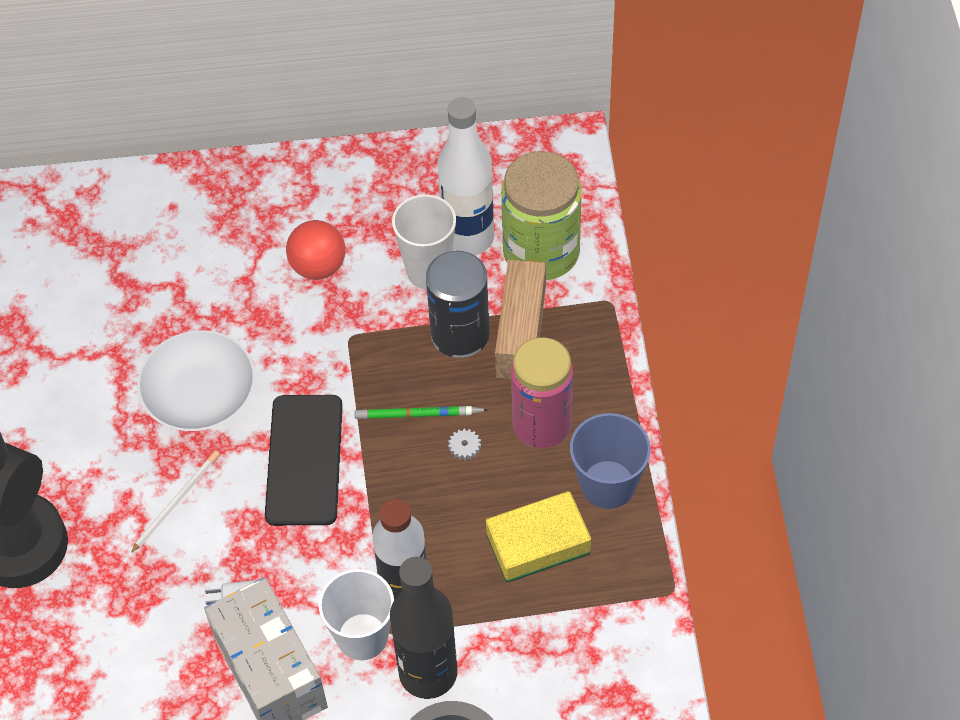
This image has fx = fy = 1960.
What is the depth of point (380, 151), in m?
2.345
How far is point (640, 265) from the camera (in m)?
3.394
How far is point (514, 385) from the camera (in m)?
2.040
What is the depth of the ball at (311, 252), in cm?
222.6
